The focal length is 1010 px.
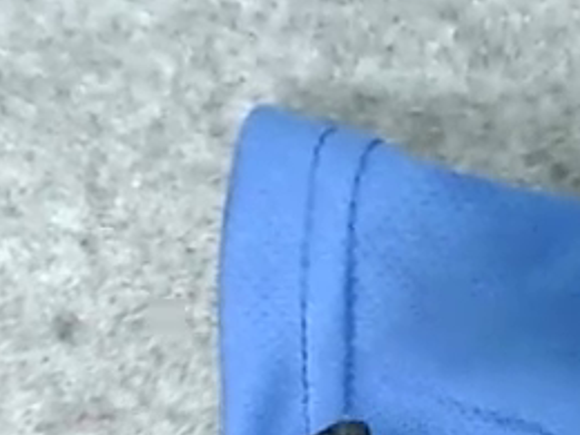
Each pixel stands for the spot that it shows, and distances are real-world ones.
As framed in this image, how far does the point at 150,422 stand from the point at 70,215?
34 millimetres

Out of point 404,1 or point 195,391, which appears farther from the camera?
point 195,391

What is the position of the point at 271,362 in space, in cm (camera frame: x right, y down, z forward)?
(-0.3, 2.0, 13.9)

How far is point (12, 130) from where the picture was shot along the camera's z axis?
0.470ft

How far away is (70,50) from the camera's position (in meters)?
0.139

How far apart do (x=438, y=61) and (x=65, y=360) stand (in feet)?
0.230

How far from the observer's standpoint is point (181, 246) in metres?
0.147

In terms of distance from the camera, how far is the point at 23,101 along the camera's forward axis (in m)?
0.142

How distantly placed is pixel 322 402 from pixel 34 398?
0.149 ft

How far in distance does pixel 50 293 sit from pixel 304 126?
4.6 centimetres

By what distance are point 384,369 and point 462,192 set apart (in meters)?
0.027

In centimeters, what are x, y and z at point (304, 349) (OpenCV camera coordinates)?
(0.2, 1.8, 13.8)

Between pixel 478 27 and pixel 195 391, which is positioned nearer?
pixel 478 27

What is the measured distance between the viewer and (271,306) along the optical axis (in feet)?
0.446

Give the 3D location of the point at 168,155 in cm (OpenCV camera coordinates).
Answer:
(-1.6, -0.8, 14.2)

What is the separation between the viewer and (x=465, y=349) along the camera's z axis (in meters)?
0.136

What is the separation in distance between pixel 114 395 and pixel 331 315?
0.040 metres

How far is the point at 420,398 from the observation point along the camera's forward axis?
14.0cm

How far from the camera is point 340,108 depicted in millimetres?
138

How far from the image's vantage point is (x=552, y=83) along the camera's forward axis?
0.134 metres
